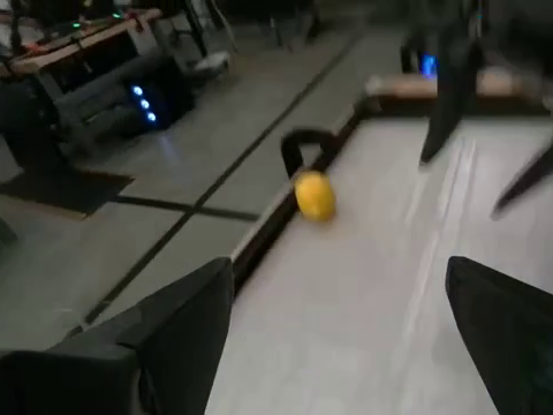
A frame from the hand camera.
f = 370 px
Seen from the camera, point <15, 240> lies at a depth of 2.64 m.
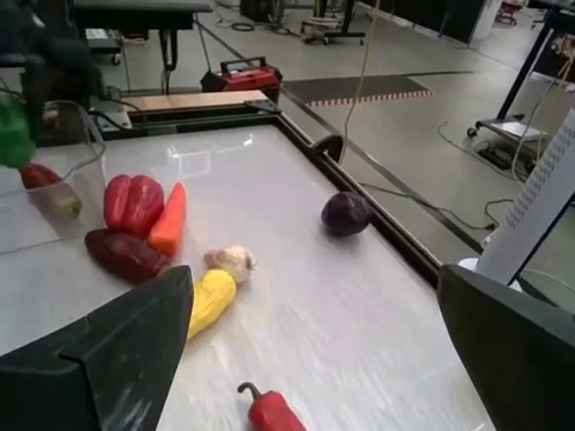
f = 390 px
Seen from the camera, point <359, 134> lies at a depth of 3.05 m.
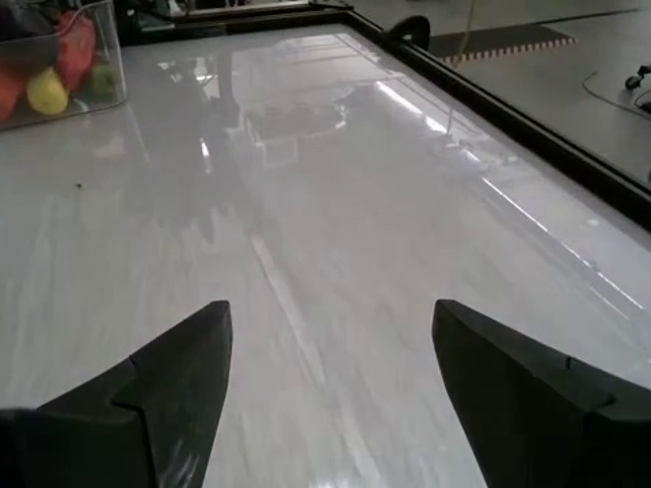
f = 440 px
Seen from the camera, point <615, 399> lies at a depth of 0.06 m.
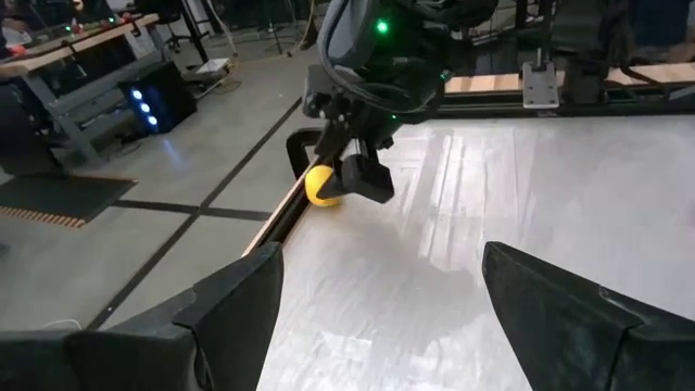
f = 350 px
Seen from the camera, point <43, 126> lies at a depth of 2.81 m.
